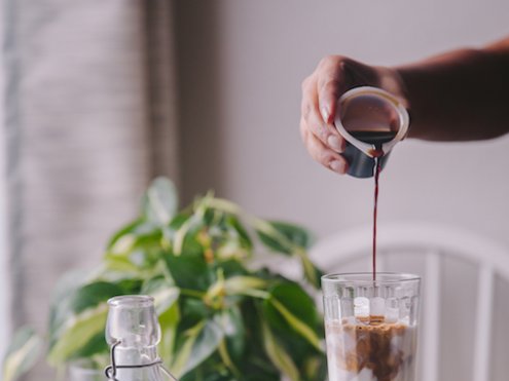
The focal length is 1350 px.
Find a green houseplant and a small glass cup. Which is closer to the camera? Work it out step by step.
Green houseplant: pixel (198, 304), depth ≈ 137.6 cm
Small glass cup: pixel (371, 346), depth ≈ 102.9 cm
Depths: 102.9 < 137.6
Answer: small glass cup
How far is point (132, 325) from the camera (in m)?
1.04
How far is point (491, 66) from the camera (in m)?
1.48
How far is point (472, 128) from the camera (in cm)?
149.2
